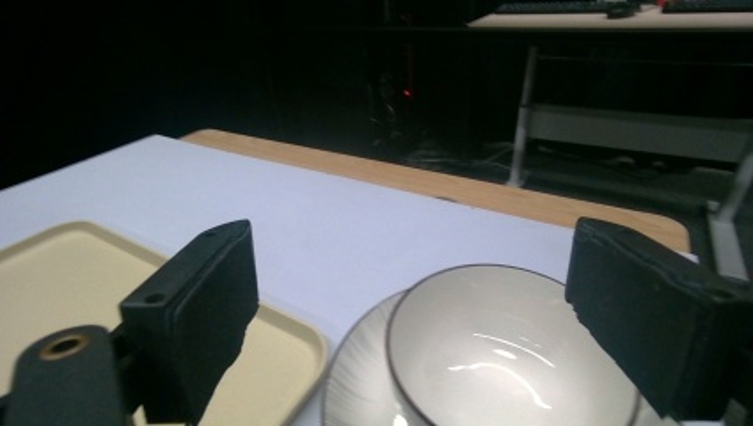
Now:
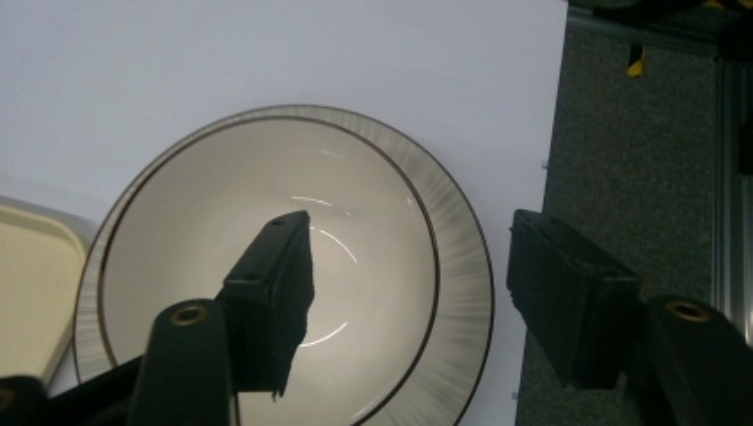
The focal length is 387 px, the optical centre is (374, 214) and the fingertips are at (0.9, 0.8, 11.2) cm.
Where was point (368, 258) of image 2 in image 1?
[551, 397]
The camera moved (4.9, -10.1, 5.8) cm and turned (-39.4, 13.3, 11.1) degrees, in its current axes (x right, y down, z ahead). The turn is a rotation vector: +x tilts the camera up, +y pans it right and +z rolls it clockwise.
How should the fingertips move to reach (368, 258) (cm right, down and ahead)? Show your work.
Same point in image 1: (551, 397)
Lens distortion: small
With the camera's turn undone = (551, 397) rotated by (39.4, -13.3, -11.1) degrees = (447, 89)
Shift in y = 89 - 258 = -169 px
Pixels from centre = 89 - 214 = -125 px
Depth = (focal length * move down - pixels from centre * move ahead) / shift = (387 * (-10.1) - (-125) * 5.8) / (-169) = (-3908.7 - (-725)) / (-169) = -3183.7 / (-169) = 18.8 cm
Right of the camera = (x - centre x) * depth / focal length = (368 - 374) * 18.8 / 387 = -0.3 cm
Down from the camera = (y - centre y) * depth / focal length = (258 - 214) * 18.8 / 387 = 2.1 cm
From the fingertips = (right, down, depth) - fingertips = (-0.3, 2.1, 18.8) - (0.9, 0.8, 11.2) = (-1.2, 1.3, 7.6) cm
Would closing now pinch that exact spot? no
